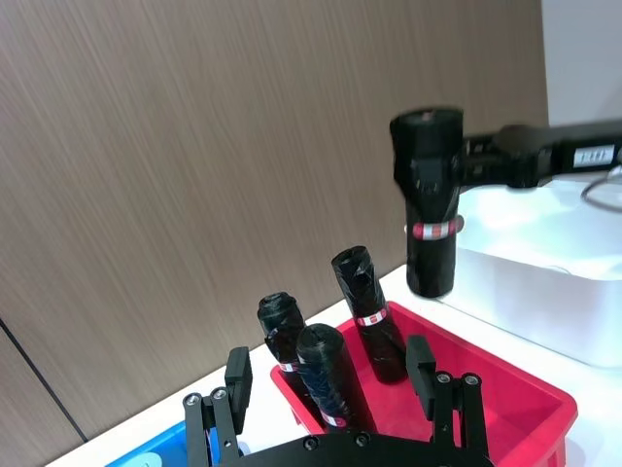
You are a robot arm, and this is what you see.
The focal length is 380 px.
- Which is the closer of the two, the point at x=330, y=163 or the point at x=500, y=33? Tell me briefly.
- The point at x=330, y=163 is the nearer one.
- i need the depth for the point at x=328, y=14
Report lengths in cm. Tell me briefly.
- Depth: 55.6 centimetres.
- At what distance from the camera does the point at x=371, y=115 appear in cm? Tell me briefly.
- 61.7 centimetres, roughly.
- How far is it from the point at x=240, y=328 over to the point at x=519, y=328 in cm? Tell me briefly.
- Somewhere around 37.6 centimetres.
- I'm trying to figure out if the point at x=240, y=328 or the point at x=9, y=265 is closer to the camera. Which? Tell me briefly.
- I'd say the point at x=9, y=265.
- What distance is the point at x=519, y=328 from the camera at in cm? Tell me briefly.
- About 44.0 centimetres.
- I want to know how far the point at x=500, y=33 is from the point at x=9, y=265. Report lengths in cm. Tell me briefly.
- About 85.0 centimetres apart.
